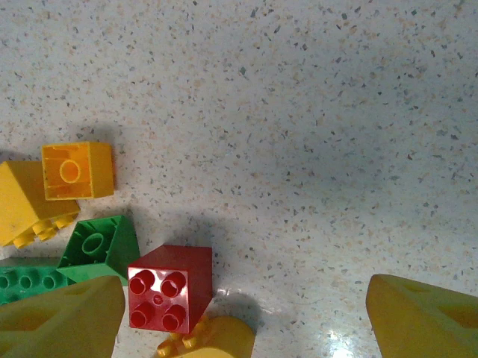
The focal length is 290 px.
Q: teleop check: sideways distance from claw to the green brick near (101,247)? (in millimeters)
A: Looks like 79 millimeters to the left.
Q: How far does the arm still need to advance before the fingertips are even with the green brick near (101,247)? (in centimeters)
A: 6.0 centimeters or so.
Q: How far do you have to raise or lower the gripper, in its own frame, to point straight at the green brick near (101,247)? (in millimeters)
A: You'd move 32 millimeters down.
